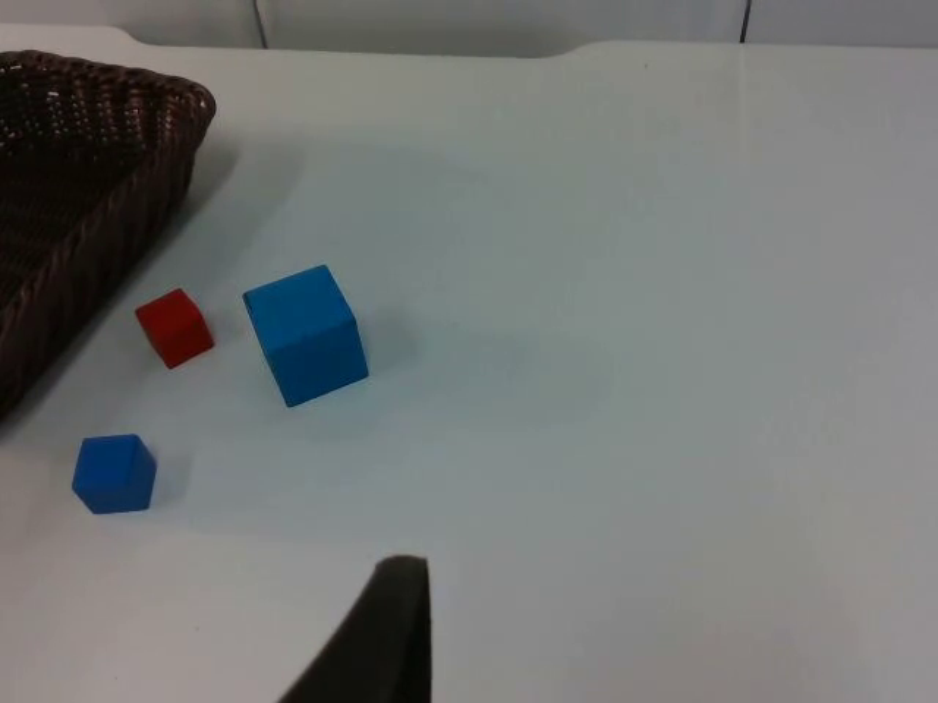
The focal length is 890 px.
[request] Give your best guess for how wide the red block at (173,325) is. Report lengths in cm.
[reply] Best guess: 3.1 cm.
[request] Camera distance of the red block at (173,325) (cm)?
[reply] I'd estimate 50.5 cm.
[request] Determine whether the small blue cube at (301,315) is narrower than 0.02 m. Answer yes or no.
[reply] No.
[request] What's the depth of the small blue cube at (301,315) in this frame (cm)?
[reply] Estimated at 47.3 cm.
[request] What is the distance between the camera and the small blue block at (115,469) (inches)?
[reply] It's roughly 17.4 in from the lens.
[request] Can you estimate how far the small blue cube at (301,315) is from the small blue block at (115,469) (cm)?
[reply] They're about 12.0 cm apart.
